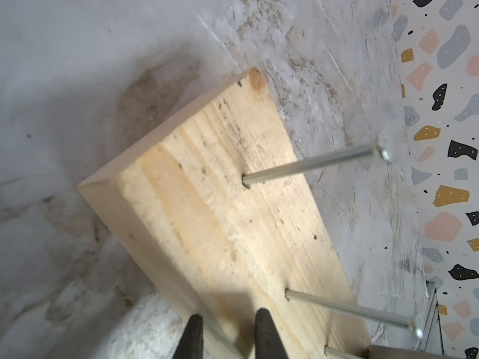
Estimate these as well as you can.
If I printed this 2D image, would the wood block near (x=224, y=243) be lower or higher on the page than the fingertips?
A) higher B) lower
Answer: A) higher
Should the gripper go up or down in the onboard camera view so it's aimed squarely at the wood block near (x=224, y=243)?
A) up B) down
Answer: A) up
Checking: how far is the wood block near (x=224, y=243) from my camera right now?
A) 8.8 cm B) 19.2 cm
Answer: A) 8.8 cm
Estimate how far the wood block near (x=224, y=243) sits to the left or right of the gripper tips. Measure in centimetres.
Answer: right 0.2 cm
